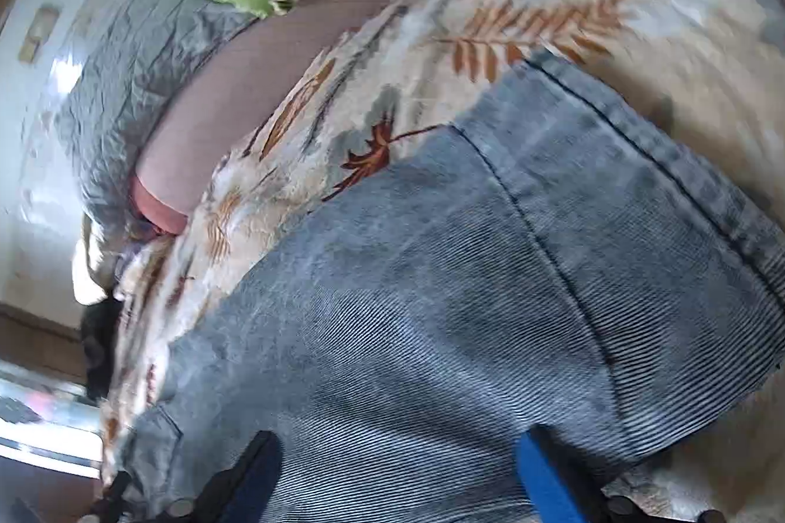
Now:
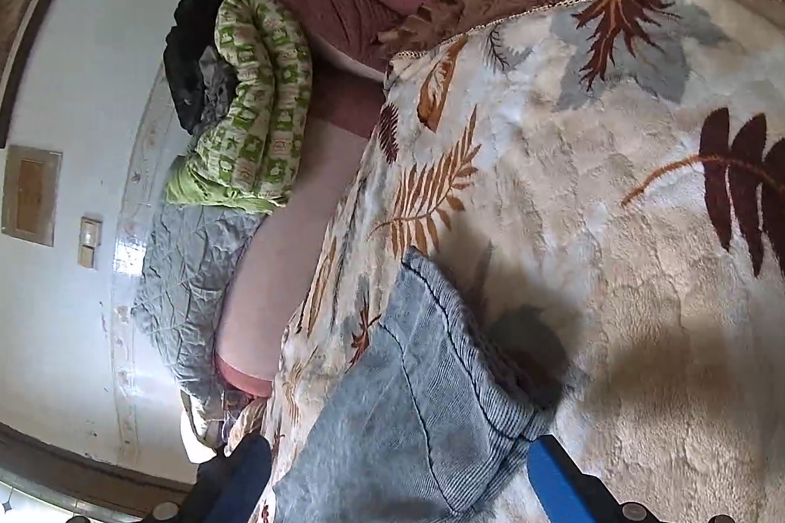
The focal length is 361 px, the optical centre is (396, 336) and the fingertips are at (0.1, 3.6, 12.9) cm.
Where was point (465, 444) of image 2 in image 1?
[699, 340]
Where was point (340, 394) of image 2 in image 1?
[327, 214]
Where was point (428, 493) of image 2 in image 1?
[570, 410]
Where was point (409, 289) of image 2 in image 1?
[529, 93]
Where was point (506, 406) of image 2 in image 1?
out of view
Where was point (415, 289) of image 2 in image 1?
[540, 97]
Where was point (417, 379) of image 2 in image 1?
[553, 209]
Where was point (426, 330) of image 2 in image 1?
[566, 148]
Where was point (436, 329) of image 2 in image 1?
[594, 150]
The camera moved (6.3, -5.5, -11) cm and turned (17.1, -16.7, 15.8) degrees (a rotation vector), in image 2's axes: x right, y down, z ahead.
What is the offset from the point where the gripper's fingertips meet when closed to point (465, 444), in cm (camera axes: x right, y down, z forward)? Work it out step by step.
In image 1: (699, 340)
Lens distortion: too large to triangulate
Depth by eye ~ 15.8 cm
Right of the camera ~ 3.2 cm
Down from the camera ~ 4.9 cm
From the fingertips = (right, down, depth) - fingertips = (3.2, 4.9, 15.8) - (0.1, 3.6, 12.9) = (3.1, 1.3, 2.9) cm
Between the fingers? no
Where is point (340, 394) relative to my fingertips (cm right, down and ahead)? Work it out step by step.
In image 1: (327, 214)
Lens distortion: small
Corrected for the turn = (327, 214) rotated by (-17.1, 16.7, -15.8) degrees = (419, 334)
Shift in x = 419 - 340 = 79 px
Pixels from centre = 419 - 396 = 23 px
Depth = (focal length * move right - pixels from centre * move ahead) / shift = (361 * 6.3 - 23 * (-11)) / 79 = (2274.3 - (-253)) / 79 = 2527.3 / 79 = 32.0 cm
Right of the camera = (x - centre x) * depth / focal length = (340 - 396) * 32.0 / 361 = -5.0 cm
Down from the camera = (y - centre y) * depth / focal length = (394 - 336) * 32.0 / 361 = 5.1 cm
From the fingertips = (right, down, depth) - fingertips = (-5.0, 5.1, 32.0) - (0.1, 3.6, 12.9) = (-5.1, 1.5, 19.1) cm
Between the fingers? no
